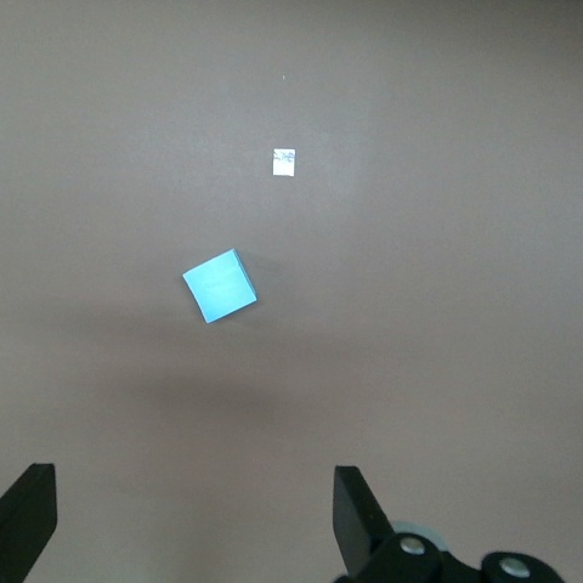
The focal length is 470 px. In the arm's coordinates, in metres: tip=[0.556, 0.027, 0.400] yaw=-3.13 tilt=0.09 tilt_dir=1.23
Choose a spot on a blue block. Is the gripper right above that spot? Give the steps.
Blue block: at (220, 286)
Spot straight below the gripper: (226, 298)
Error right in the picture ≈ -0.006 m
Error up in the picture ≈ 0.014 m
Picture right, in the arm's axes = (cos(yaw), sin(yaw)) = (cos(-3.13), sin(-3.13)) = (-1.000, -0.012)
Picture up, in the arm's axes = (-sin(yaw), cos(yaw)) = (0.012, -1.000)
Move = error right * picture right + error up * picture up = -0.006 * (-1.000, -0.012) + 0.014 * (0.012, -1.000) = (0.006, -0.014) m
New position = tip + move = (0.556, 0.027) + (0.006, -0.014) = (0.562, 0.013) m
Distance to move = sqrt(0.006^2 + (-0.014)^2) = 0.015 m
Lined up (within 0.02 m)? 0.015 < 0.02, so yes
